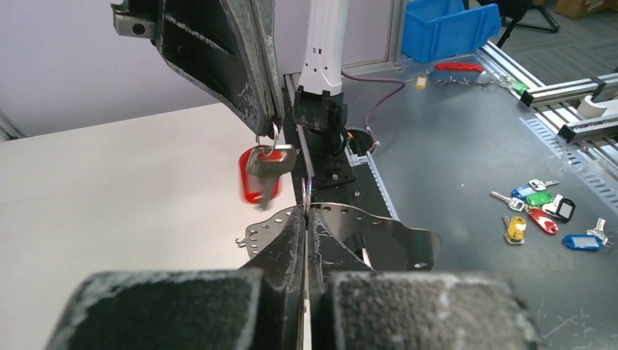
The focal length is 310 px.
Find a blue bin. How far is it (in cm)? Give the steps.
Location: (447, 30)
Edge pixels: (404, 31), (498, 31)
Size in the image = 498 - 404 = 94 px
Physical size ≈ 25.6 cm
Distance = focal length · physical size / size in the image = 310 · 25.6 / 94 = 84.4 cm
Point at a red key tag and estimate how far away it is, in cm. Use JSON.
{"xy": [539, 216], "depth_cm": 49.8}
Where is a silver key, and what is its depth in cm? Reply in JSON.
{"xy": [516, 203], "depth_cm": 51.9}
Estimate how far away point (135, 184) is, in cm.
63.5
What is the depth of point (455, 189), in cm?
55.2
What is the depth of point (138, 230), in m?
0.559
